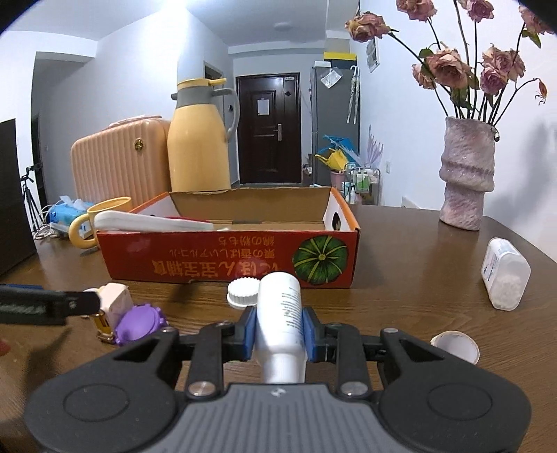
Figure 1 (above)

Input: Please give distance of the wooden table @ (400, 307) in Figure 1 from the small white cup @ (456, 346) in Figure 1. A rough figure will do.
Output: Roughly 9 cm.
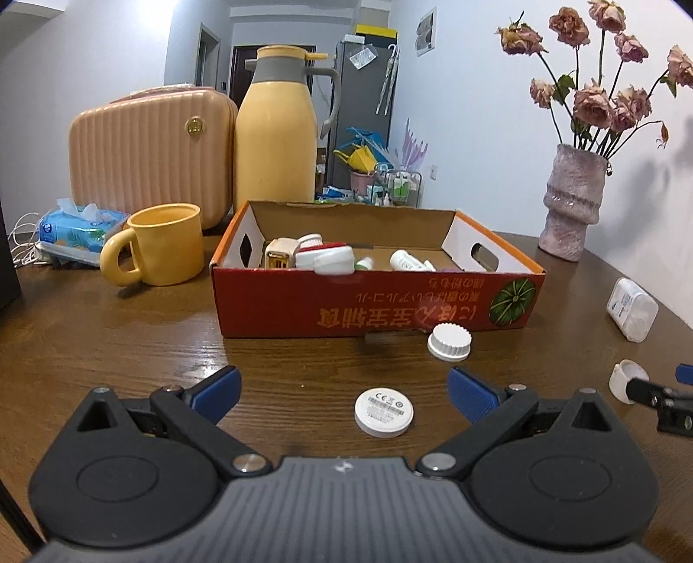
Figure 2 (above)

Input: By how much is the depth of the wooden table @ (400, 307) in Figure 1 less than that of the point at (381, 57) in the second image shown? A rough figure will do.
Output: 219 cm.
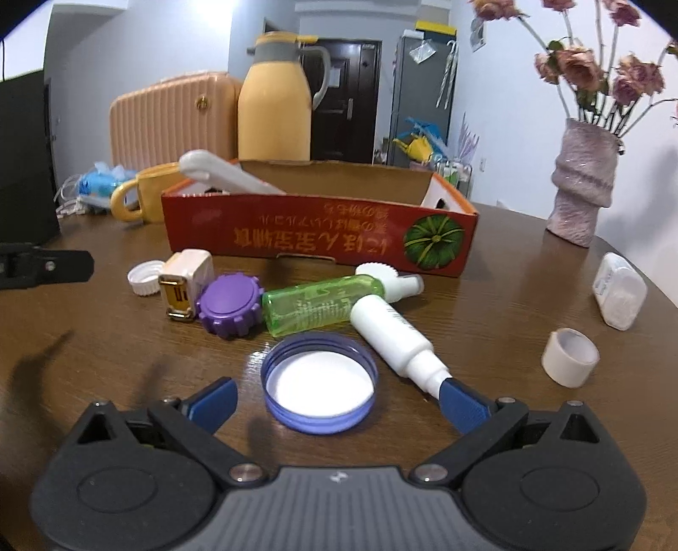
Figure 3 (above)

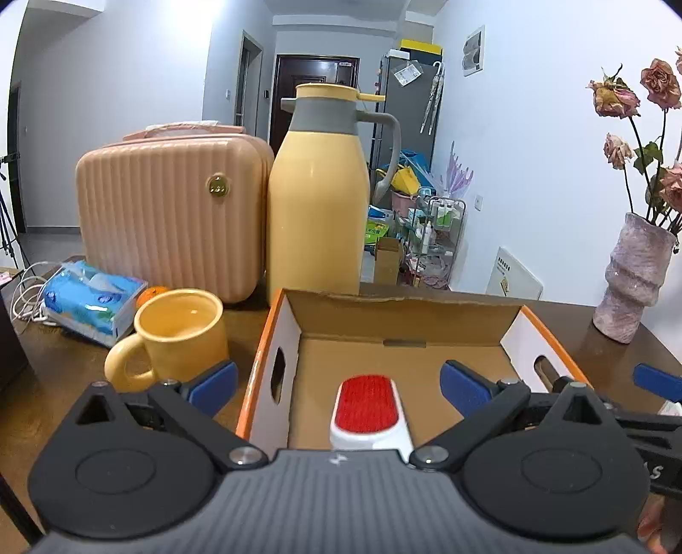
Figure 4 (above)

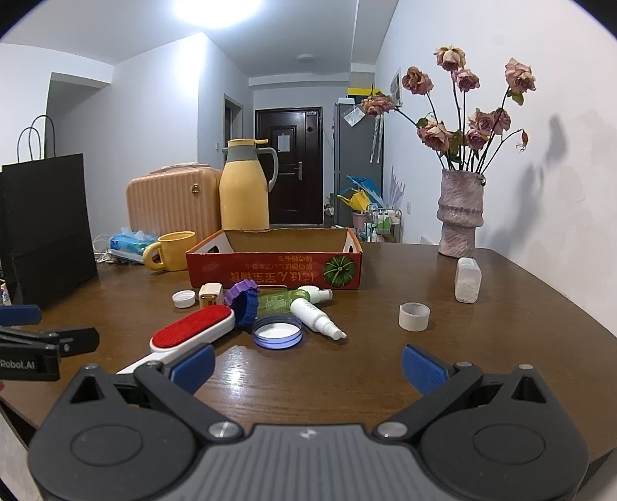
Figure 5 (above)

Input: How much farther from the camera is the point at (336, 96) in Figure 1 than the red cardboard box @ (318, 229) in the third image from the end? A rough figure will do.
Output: 227 cm.
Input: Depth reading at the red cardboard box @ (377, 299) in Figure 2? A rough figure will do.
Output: Roughly 28 cm.
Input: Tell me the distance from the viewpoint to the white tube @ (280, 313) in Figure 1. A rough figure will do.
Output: Roughly 13 cm.
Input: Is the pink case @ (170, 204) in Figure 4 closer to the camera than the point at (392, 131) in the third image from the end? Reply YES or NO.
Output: YES.
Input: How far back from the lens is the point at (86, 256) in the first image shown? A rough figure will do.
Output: Roughly 38 cm.
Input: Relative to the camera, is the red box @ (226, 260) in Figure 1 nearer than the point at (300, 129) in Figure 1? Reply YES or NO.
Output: YES.
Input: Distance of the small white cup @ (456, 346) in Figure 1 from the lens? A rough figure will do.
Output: Roughly 17 cm.
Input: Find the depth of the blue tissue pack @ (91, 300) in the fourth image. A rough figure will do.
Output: Roughly 31 cm.
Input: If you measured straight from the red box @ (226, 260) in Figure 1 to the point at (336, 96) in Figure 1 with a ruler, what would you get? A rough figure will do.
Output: Roughly 299 cm.
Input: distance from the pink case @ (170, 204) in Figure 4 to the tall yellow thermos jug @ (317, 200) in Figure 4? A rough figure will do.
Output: Roughly 19 cm.
